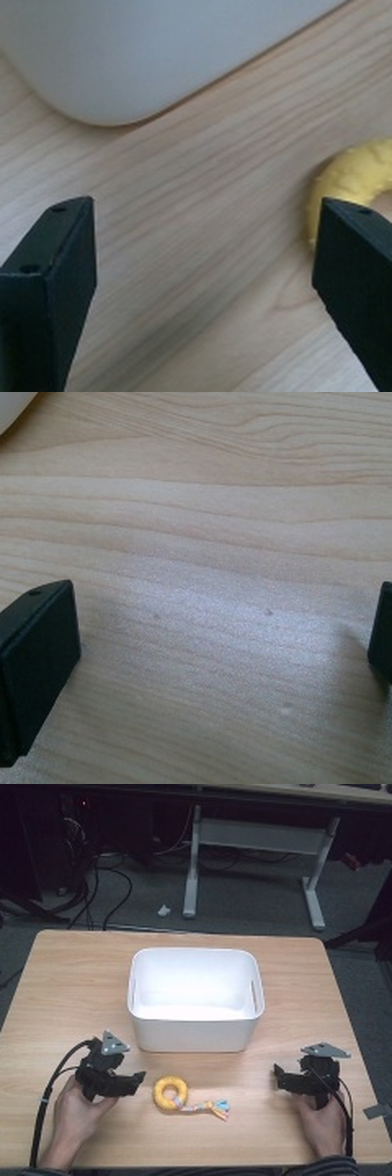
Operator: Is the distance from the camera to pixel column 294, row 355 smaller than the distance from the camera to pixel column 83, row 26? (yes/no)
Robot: no
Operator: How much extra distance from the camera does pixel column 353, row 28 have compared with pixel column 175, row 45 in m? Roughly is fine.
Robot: 0.07
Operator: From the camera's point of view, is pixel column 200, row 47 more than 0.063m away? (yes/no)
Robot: yes
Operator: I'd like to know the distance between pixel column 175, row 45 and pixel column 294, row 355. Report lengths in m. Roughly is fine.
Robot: 0.11
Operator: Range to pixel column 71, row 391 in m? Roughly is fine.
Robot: 0.13
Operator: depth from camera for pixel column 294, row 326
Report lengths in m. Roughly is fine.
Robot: 0.15
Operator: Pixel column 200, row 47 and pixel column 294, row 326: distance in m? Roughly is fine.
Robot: 0.10
